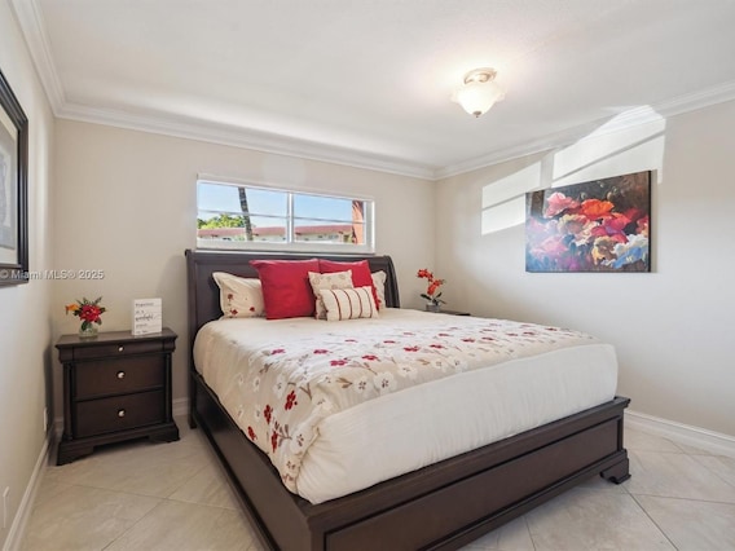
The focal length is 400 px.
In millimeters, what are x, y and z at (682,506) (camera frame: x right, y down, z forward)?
(1551, 1139, 2025)

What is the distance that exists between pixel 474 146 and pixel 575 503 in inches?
117

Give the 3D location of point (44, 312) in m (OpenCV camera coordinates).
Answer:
(-2.01, 0.23, 2.40)

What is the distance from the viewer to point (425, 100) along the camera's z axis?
277 cm

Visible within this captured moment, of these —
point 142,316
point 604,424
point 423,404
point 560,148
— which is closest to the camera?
point 423,404

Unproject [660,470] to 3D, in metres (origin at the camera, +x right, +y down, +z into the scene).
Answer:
(1.71, 1.14, 2.40)

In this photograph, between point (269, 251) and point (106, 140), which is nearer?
point (106, 140)

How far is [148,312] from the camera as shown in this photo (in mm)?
2701

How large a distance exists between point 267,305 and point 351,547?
6.16ft

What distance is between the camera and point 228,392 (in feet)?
6.49

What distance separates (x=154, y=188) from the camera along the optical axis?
3051mm

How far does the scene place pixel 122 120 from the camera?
291cm

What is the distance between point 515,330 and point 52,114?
3298 mm

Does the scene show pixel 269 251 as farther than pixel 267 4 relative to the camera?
Yes

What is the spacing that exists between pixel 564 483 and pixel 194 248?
2956 millimetres

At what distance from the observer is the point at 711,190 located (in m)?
2.69

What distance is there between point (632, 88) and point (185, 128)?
3.19 m

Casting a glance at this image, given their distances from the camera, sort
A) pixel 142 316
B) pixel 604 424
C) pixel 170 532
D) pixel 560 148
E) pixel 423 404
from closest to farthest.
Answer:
pixel 423 404, pixel 170 532, pixel 604 424, pixel 142 316, pixel 560 148

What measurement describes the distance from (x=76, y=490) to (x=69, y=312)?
126 cm

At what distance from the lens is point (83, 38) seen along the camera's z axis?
1.99 m

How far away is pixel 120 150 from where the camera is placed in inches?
115

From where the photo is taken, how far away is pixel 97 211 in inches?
112
